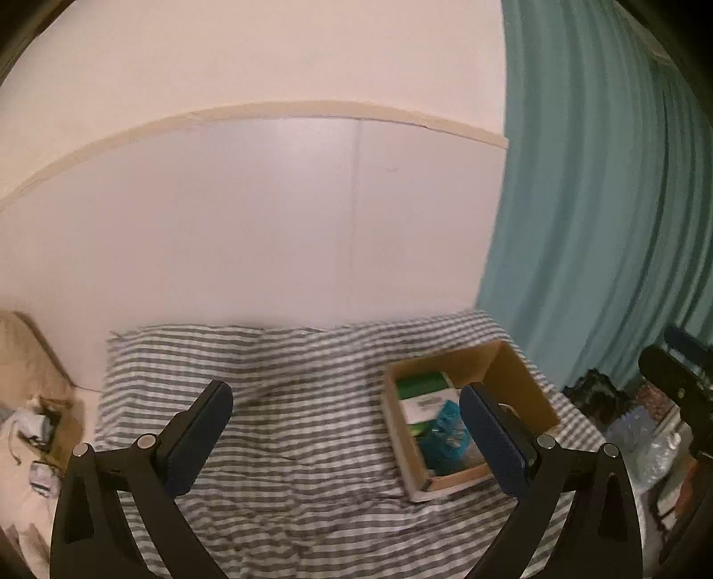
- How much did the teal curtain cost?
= Can't tell from the photo.
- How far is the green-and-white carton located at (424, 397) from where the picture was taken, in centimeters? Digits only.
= 35.9
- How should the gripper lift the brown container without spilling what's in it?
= Grip one of its side walls firmly and lift slowly, keeping it level.
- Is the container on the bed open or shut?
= It is open at the top.
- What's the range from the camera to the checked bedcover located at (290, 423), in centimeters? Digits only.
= 41.3
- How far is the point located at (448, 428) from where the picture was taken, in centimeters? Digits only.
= 30.5
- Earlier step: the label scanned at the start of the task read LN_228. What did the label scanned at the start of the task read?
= The label read LN_228.
